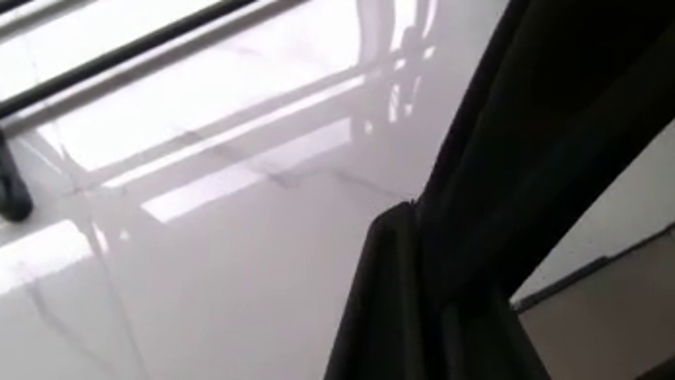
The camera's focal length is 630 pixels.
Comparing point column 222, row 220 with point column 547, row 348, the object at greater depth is point column 222, row 220.
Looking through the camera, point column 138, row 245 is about 30.7 inches away.
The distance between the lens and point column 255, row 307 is 29.6 inches.
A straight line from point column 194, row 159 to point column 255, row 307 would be 8.1 inches long.
